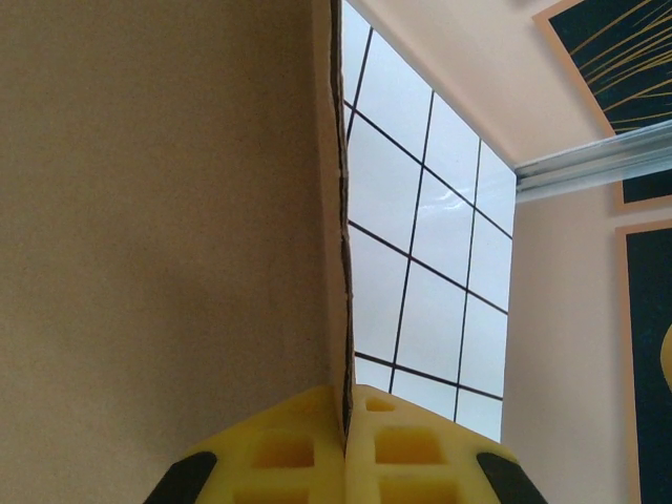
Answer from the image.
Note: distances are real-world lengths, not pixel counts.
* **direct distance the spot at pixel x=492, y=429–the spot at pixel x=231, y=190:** 427 mm
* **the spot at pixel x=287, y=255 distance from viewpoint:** 136 mm
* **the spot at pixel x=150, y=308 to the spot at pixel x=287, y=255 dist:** 46 mm
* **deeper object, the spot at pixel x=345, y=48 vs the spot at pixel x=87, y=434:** the spot at pixel x=345, y=48
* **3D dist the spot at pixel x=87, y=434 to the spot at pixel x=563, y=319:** 531 mm
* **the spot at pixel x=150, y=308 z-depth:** 130 mm
